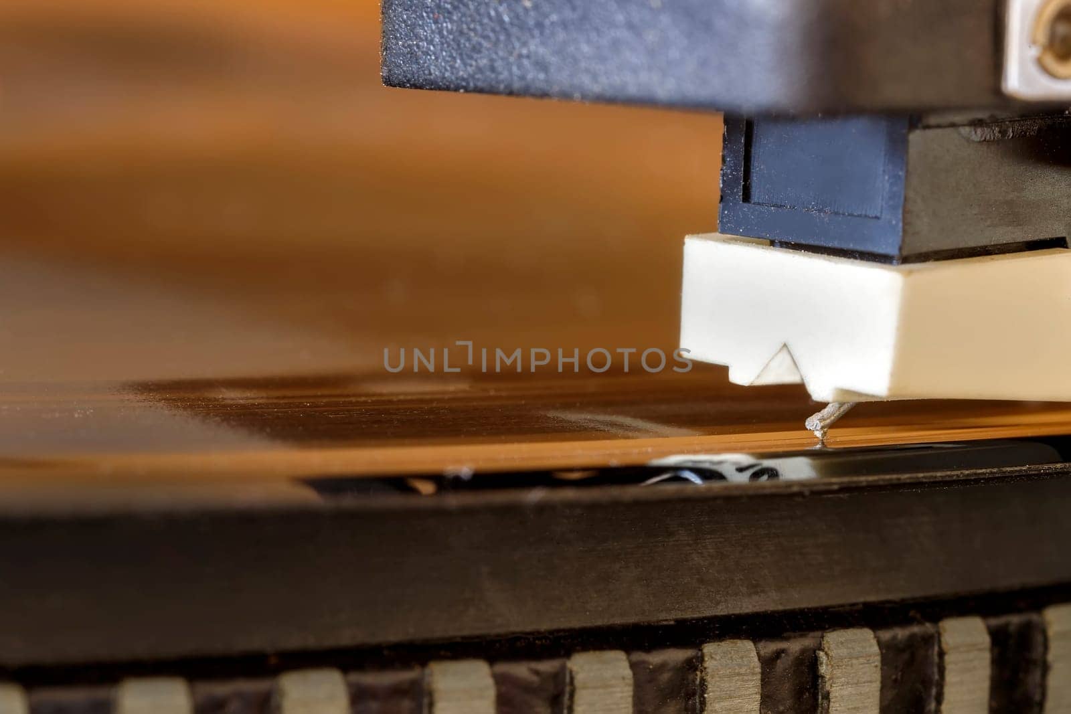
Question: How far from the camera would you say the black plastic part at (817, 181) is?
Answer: 4.8 in

